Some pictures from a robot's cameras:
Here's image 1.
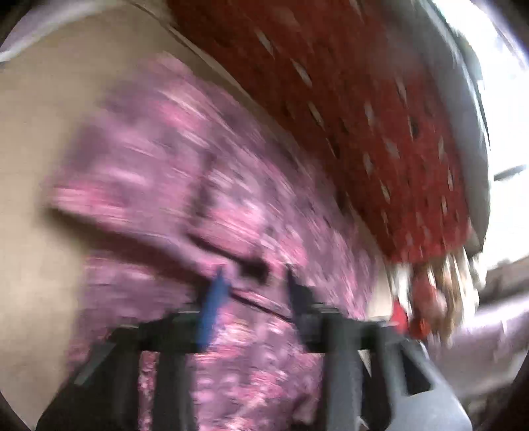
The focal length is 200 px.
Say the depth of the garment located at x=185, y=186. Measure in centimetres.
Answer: ~14.6 centimeters
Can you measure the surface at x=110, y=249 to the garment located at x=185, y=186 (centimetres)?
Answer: ~7.2 centimeters
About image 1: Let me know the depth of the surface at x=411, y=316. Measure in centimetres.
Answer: ~68.5 centimeters
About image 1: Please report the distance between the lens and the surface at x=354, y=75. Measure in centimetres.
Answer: ~19.7 centimeters
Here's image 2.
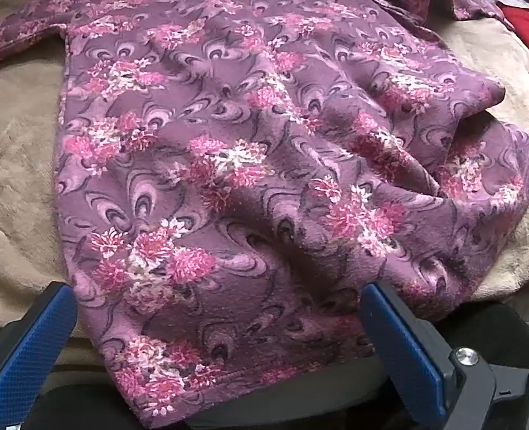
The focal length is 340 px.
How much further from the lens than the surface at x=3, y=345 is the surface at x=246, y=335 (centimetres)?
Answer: ~12.1 centimeters
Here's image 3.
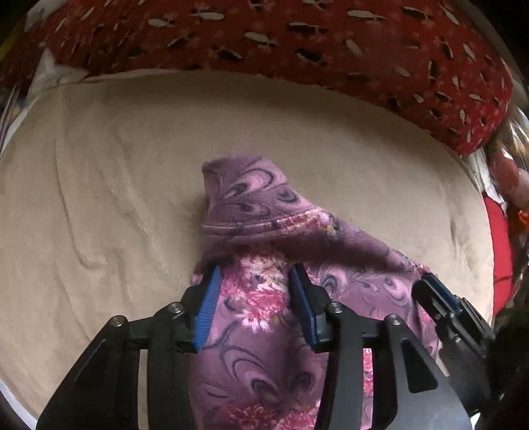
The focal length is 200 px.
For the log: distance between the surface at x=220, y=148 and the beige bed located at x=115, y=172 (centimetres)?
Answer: ~8.7 centimeters
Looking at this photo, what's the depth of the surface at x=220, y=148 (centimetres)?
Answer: ~15.7 centimeters
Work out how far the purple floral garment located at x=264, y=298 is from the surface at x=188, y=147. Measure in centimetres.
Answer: ~12.6 centimeters
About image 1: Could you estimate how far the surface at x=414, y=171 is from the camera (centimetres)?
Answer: ~26.3 centimeters
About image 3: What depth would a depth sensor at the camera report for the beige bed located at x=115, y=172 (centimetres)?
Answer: ~12.9 centimeters
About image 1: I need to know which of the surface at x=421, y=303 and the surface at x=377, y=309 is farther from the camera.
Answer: the surface at x=421, y=303
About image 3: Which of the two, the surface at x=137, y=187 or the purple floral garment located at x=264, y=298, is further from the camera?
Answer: the surface at x=137, y=187
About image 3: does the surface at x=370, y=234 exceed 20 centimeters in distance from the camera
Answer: no
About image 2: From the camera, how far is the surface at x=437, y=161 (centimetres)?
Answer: ~23.4 centimeters
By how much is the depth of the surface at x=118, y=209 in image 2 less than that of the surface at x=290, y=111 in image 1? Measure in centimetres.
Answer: 8.6 centimeters
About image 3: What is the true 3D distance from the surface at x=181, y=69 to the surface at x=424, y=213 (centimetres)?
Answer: ~33.2 centimeters
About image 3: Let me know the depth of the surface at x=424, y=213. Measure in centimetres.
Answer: ~17.6 centimeters
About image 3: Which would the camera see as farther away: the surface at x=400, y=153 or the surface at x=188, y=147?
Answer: the surface at x=400, y=153
